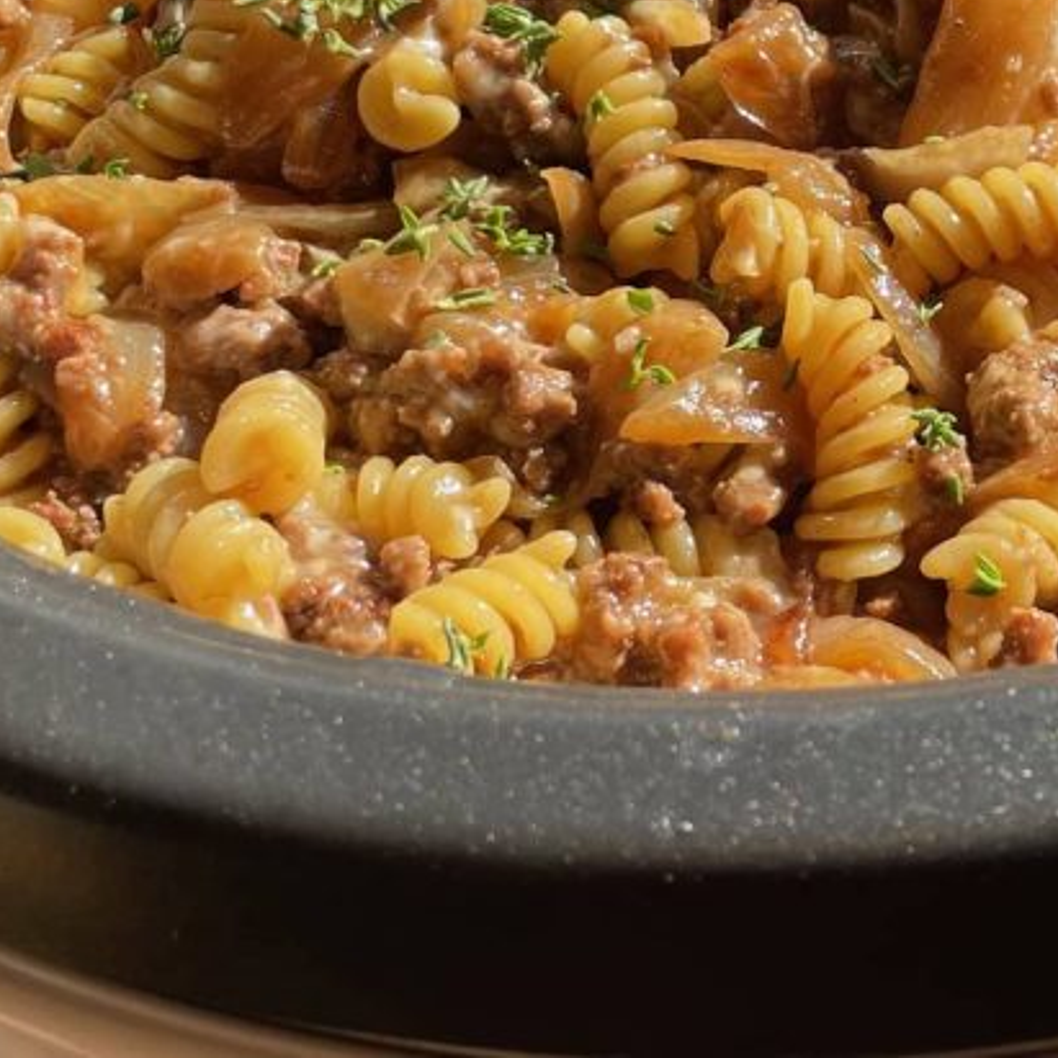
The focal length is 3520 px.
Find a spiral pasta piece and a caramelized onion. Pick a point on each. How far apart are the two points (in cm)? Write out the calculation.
Spiral pasta piece: pixel (853, 433), depth ≈ 38.7 cm
Caramelized onion: pixel (1002, 21), depth ≈ 42.1 cm
Difference across the image ≈ 5.0 cm
Depth difference = 42.1 − 38.7 = 3.4 cm
Straight-line distance = √(difference across the image² + depth difference²) = √(5.0² + 3.4²) = 6.0 cm
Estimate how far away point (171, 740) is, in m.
0.310
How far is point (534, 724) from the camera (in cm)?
31.1
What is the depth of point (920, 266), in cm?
40.8
